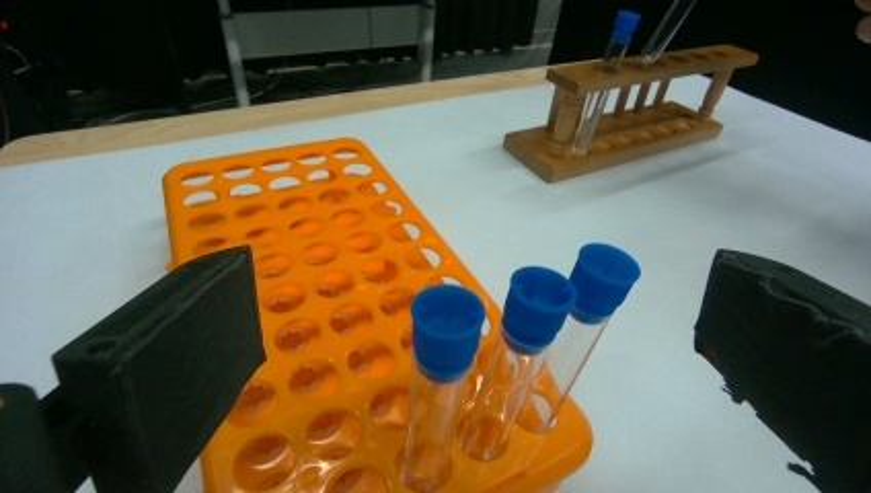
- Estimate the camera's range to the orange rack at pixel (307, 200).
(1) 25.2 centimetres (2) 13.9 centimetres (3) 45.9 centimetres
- (1)
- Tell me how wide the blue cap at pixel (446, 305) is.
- 1.4 centimetres
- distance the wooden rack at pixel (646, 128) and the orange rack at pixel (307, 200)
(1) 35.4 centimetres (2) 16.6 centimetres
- (1)
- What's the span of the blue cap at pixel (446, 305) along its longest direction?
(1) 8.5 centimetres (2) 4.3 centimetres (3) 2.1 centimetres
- (3)
